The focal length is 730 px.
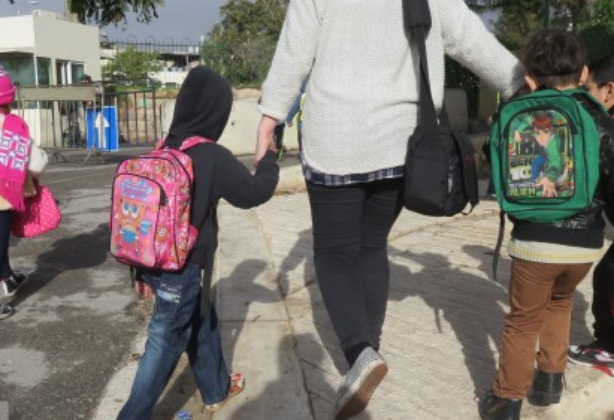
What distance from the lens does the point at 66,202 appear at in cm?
802

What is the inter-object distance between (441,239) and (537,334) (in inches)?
121

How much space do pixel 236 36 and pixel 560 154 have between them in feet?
132

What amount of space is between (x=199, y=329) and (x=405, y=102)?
112 cm

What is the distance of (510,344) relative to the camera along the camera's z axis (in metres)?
2.40

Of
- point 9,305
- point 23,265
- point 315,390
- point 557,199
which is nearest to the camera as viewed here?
point 557,199

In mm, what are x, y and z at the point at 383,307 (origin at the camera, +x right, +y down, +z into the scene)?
(279, 354, 2687)

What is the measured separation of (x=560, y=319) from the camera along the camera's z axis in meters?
2.52

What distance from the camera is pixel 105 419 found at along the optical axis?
2.86m

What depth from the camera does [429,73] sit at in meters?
2.42

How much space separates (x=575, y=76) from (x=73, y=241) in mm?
4661

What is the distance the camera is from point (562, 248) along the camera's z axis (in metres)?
2.31

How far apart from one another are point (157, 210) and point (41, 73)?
89.6 feet

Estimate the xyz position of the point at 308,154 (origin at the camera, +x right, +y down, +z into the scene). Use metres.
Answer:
(0.01, -0.19, 2.48)

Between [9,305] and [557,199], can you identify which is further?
[9,305]

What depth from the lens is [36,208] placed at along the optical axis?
4.42m

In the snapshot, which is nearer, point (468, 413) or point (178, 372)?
point (468, 413)

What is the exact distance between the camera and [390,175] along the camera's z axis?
2429mm

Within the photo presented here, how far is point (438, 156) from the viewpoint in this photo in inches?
90.6

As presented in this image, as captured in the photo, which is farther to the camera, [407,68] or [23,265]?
[23,265]

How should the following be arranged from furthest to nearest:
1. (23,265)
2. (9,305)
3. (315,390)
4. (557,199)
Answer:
(23,265) → (9,305) → (315,390) → (557,199)

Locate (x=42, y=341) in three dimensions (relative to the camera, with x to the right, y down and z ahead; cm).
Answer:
(-131, 65, 377)

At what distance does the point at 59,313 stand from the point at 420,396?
2371 mm
